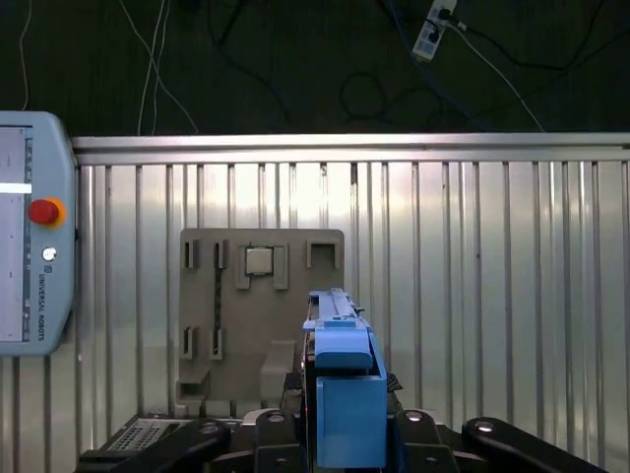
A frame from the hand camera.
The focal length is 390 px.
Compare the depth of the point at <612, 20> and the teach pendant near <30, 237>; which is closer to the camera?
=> The teach pendant near <30, 237>
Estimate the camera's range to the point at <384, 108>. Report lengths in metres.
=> 1.351 metres
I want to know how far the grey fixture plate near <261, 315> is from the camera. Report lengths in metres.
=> 0.494 metres
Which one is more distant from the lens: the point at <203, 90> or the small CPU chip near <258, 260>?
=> The point at <203, 90>
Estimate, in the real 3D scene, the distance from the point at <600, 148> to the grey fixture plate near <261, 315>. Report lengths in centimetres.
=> 50.1 centimetres
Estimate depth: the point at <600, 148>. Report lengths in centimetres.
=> 51.6 centimetres
